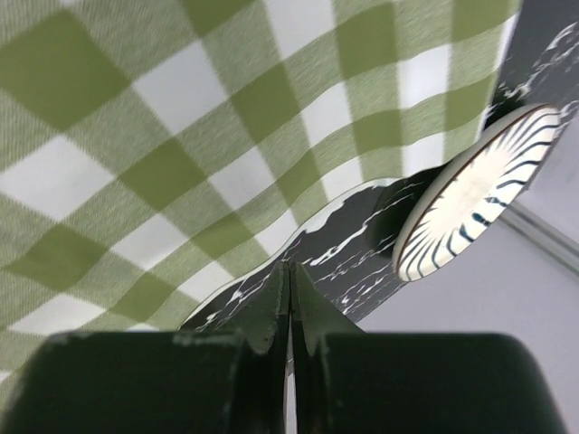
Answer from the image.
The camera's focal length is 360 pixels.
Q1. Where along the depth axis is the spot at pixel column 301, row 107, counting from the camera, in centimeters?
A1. 14.9 cm.

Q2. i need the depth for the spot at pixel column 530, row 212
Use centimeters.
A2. 53.1 cm.

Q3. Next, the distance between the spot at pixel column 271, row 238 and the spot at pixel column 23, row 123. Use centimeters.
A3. 12.5 cm.

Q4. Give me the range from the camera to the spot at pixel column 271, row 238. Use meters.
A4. 0.198 m.

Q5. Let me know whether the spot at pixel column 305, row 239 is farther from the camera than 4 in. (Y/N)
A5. Y.

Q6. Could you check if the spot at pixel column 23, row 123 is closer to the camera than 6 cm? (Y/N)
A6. N.

